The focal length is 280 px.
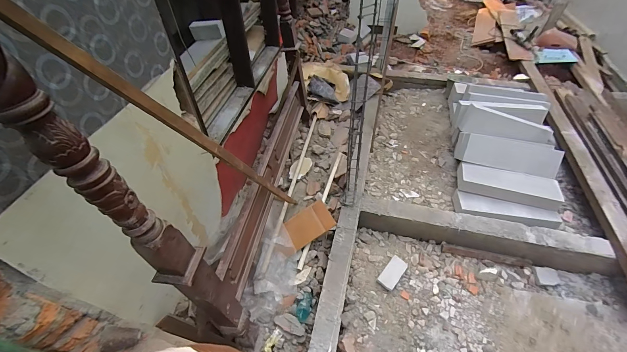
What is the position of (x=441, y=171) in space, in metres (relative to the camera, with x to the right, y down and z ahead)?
(1.051, -0.041, 2.296)

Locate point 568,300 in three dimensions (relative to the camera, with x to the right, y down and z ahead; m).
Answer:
(1.498, 0.732, 1.651)

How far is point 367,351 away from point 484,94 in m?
2.160

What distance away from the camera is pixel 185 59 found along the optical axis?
142.4 cm

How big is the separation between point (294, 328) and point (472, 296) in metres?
1.051

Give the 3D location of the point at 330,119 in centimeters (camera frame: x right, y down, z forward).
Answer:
(16.7, -55.2, 272.1)

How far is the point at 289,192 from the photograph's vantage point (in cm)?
212.0

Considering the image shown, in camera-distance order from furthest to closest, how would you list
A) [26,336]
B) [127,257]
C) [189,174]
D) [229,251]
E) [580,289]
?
1. [580,289]
2. [189,174]
3. [229,251]
4. [127,257]
5. [26,336]

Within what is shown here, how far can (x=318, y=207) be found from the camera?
1882 millimetres

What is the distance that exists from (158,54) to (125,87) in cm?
54.7

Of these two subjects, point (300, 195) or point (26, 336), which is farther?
point (300, 195)

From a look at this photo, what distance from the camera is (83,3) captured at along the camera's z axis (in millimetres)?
767

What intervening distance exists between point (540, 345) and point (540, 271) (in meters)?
0.475

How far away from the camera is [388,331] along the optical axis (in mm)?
1532

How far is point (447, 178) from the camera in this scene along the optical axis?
2.231m

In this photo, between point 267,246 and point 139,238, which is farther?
point 267,246

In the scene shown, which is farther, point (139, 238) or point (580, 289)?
point (580, 289)

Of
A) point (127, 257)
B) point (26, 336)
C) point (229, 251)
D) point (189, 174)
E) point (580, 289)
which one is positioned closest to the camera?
point (26, 336)

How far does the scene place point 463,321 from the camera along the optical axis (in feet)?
5.100

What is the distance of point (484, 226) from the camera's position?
1.769 m

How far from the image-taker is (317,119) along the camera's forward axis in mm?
2665

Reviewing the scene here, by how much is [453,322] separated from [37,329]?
1.743m

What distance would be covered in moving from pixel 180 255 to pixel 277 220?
3.475 ft
